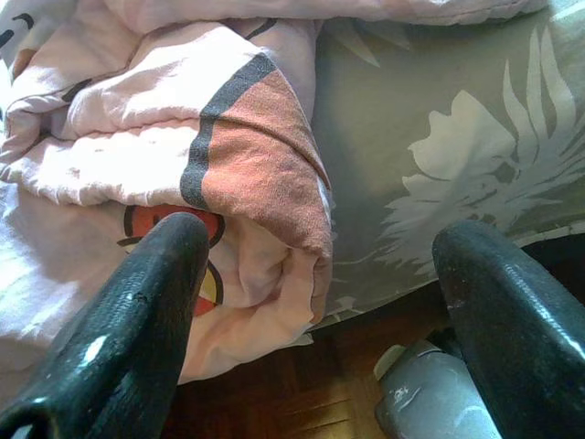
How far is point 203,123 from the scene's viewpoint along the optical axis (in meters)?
0.16

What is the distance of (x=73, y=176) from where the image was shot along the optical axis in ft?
0.66

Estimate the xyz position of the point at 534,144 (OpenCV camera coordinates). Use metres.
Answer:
(0.138, -0.043, 0.210)

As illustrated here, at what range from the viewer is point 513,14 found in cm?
18.9

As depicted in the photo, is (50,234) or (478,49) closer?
(478,49)

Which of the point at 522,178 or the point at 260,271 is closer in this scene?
the point at 260,271

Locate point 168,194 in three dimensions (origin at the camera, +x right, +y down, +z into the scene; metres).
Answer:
(-0.055, -0.011, 0.160)

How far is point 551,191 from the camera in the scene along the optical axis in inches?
9.85

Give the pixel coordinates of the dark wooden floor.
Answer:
[274,401]

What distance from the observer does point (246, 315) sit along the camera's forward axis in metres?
0.23

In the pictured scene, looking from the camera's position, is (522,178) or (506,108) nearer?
(506,108)

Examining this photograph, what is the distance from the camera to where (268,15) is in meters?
0.18

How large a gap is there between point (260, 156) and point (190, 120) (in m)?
0.04

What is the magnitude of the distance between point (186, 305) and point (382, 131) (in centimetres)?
16.3

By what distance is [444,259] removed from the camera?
0.09 meters

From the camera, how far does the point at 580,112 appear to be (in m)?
0.20

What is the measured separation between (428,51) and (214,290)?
0.18 meters

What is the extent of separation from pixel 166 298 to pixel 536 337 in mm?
65
